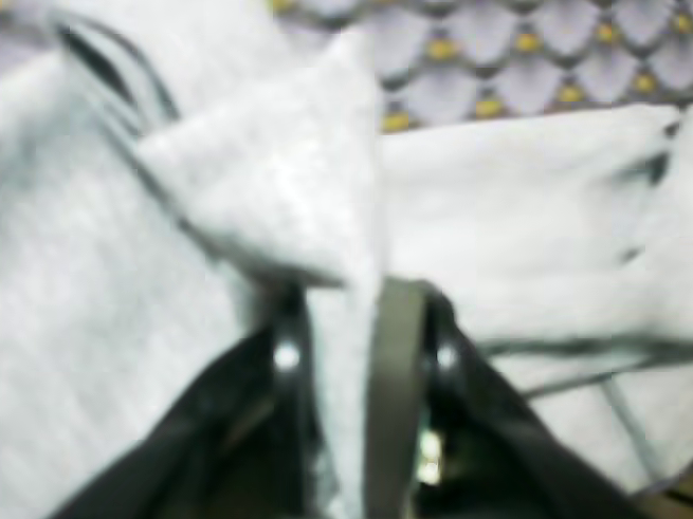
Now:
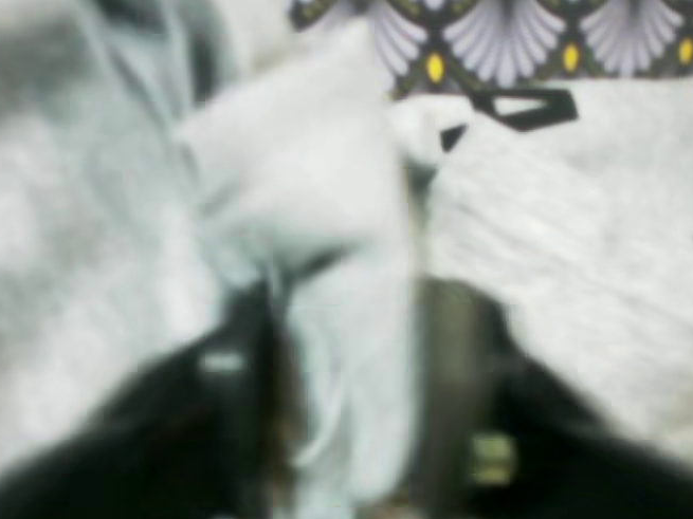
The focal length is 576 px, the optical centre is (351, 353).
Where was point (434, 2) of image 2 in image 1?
[642, 42]
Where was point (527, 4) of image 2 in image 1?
[689, 39]
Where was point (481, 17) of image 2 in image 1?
[666, 49]
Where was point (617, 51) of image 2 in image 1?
out of view
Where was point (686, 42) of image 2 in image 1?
out of view
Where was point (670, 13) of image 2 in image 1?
out of view
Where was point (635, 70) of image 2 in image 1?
out of view
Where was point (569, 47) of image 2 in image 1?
out of view
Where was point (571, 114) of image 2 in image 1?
out of view
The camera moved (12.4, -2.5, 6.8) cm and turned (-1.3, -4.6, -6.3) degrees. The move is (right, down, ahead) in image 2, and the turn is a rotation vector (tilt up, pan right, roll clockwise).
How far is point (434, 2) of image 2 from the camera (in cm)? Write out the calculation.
In image 1: (642, 42)
Lens distortion: small
With the camera's turn undone = (642, 42) rotated by (1.3, 4.6, 6.3) degrees = (743, 48)
Parallax in x = 743 - 434 = 309 px
Pixels from centre = 743 - 351 = 392 px
Depth = (focal length × move right - pixels from centre × move ahead) / parallax = (576 × 12.4 - 392 × 6.8) / 309 = (7142.4 - 2665.6) / 309 = 4476.8 / 309 = 14.5 cm
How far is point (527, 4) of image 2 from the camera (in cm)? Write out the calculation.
In image 1: (689, 39)
Lens distortion: small
With the camera's turn undone = (689, 39) rotated by (1.3, 4.6, 6.3) degrees = (795, 48)
Parallax in x = 795 - 527 = 268 px
Pixels from centre = 795 - 351 = 444 px
Depth = (focal length × move right - pixels from centre × move ahead) / parallax = (576 × 12.4 - 444 × 6.8) / 268 = (7142.4 - 3019.2) / 268 = 4123.2 / 268 = 15.4 cm
